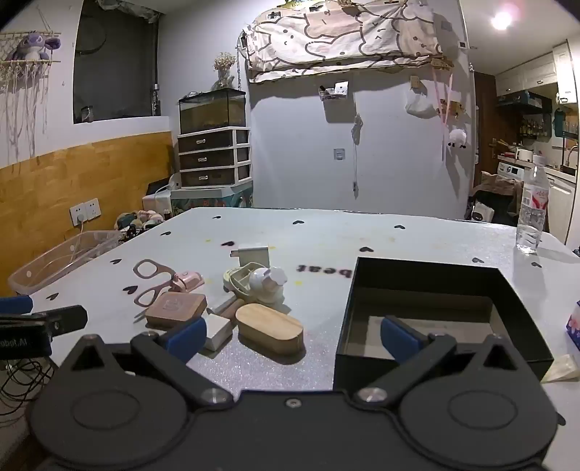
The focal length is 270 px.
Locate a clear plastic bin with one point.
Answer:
[62, 261]

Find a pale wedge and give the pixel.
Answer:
[560, 367]

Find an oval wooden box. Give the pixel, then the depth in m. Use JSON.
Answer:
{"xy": [270, 332], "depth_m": 0.276}

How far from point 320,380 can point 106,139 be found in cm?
141.6

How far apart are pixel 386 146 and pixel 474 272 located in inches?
40.63

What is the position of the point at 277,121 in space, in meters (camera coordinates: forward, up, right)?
(1.259, 0.662, -0.093)

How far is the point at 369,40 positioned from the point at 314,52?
10.63 inches

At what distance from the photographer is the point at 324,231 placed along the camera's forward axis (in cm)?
62.1

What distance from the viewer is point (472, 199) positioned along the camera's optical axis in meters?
1.094

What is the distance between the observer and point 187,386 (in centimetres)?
5.6

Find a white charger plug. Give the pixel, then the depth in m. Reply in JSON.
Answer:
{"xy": [253, 255], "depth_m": 0.440}

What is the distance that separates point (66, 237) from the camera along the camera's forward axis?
869 millimetres

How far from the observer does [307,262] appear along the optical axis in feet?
1.577

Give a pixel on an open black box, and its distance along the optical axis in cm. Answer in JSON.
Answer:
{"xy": [424, 286], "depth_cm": 31.9}

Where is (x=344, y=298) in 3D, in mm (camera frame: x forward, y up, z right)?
(372, -66, 69)

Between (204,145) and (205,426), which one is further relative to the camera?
(204,145)

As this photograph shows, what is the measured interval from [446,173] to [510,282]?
3.031 feet

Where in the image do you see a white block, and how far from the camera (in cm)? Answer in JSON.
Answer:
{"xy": [218, 331], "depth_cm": 28.5}

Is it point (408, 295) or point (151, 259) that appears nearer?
point (408, 295)

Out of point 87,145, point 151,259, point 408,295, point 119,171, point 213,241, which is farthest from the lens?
point 119,171

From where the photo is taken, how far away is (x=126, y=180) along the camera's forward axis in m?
1.183

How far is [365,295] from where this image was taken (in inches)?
13.83

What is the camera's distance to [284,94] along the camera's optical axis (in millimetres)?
1184
